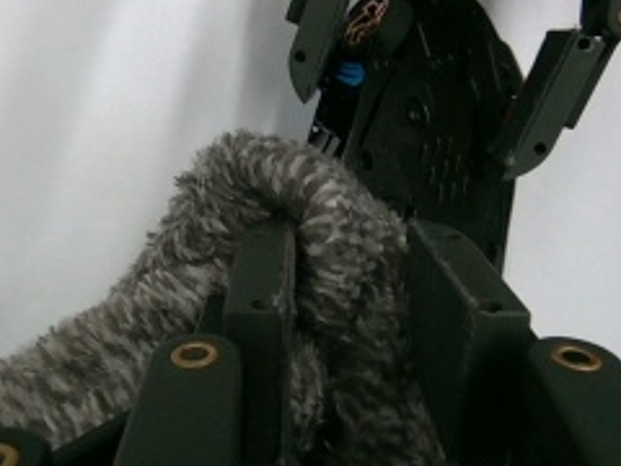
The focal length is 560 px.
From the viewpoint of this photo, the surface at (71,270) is 0.17 meters away.
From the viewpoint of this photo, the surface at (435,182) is 0.16 meters away.
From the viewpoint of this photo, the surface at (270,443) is 0.07 meters away.
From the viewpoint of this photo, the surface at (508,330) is 0.07 meters away.
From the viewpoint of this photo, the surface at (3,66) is 0.19 meters away.
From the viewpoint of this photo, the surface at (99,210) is 0.18 meters away.
